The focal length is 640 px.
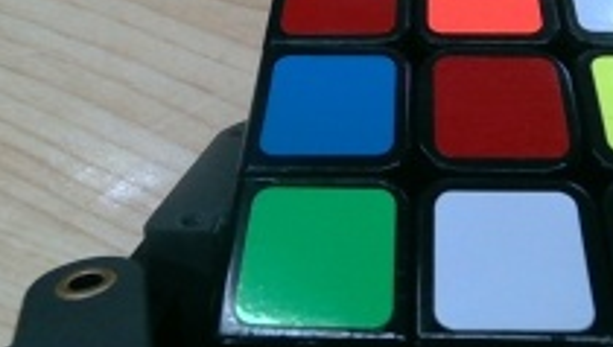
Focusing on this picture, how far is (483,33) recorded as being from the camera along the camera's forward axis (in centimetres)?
7.6

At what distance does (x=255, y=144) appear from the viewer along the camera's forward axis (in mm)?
74

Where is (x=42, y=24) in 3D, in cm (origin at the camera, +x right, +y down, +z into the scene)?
(-6.4, -3.7, 16.7)

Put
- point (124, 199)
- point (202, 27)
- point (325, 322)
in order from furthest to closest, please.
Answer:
point (202, 27), point (124, 199), point (325, 322)

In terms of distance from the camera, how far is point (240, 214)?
7.0cm

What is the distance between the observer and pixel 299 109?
0.247ft

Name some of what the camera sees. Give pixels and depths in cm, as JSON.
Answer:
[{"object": "puzzle cube", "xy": [488, 156], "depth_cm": 6.8}]

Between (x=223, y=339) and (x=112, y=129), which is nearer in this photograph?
(x=223, y=339)

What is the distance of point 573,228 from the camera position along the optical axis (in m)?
0.062

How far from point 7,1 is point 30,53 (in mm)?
21

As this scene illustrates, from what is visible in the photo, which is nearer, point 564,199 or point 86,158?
point 564,199

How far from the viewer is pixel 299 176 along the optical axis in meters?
0.071

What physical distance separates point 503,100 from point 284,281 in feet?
0.104

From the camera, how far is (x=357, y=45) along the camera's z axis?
0.078 meters

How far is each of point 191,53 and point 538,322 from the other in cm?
11.7

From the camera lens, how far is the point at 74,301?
0.070 metres

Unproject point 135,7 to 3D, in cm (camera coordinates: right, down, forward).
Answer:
(-4.2, -4.2, 16.6)

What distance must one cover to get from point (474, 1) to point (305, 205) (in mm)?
35
